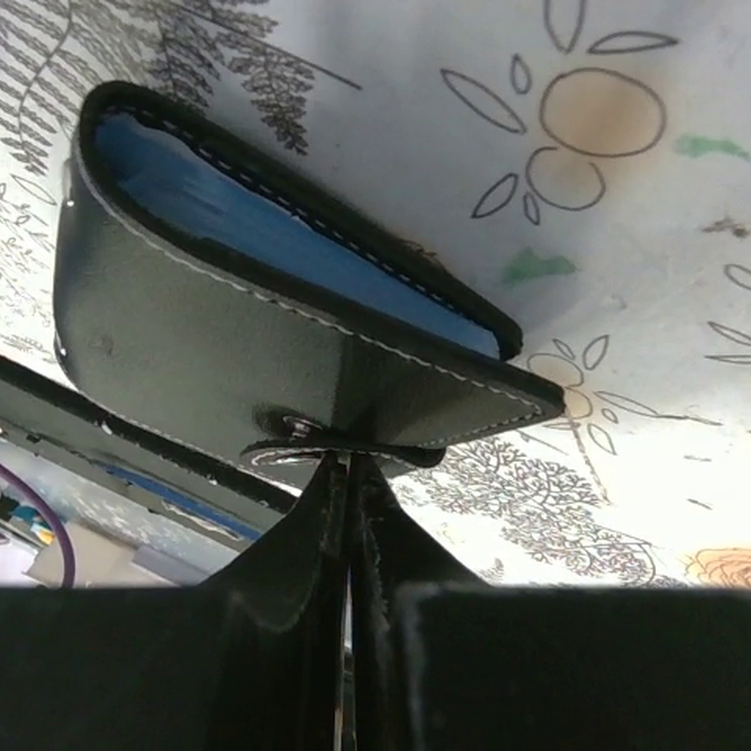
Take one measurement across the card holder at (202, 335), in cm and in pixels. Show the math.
True size: about 7.4 cm
Edge pixels: (63, 207), (457, 444)
Size in pixels = sqrt((457 - 63)^2 + (444 - 207)^2) = 460 px
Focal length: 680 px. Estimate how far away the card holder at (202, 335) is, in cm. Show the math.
Depth = focal length * true size / size in pixels = 680 * 7.4 / 460 = 10.9 cm
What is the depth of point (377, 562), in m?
0.09
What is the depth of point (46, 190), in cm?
13.3
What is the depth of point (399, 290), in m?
0.10
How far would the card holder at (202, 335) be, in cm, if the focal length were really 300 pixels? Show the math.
Depth = focal length * true size / size in pixels = 300 * 7.4 / 460 = 4.8 cm
